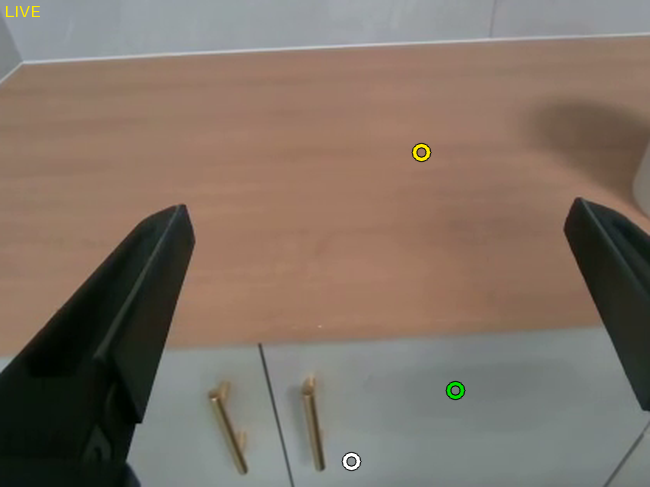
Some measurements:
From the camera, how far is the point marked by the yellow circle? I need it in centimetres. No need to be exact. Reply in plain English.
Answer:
The distance from the camera to the point marked by the yellow circle is 57 centimetres.
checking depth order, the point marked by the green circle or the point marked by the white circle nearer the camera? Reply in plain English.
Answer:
Looking at the point marked by the green circle and the point marked by the white circle, what sits nearer the lens is the point marked by the green circle.
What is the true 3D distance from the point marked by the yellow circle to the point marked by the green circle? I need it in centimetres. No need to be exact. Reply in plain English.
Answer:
Measured in 3D, the distance from the point marked by the yellow circle to the point marked by the green circle is 26 centimetres.
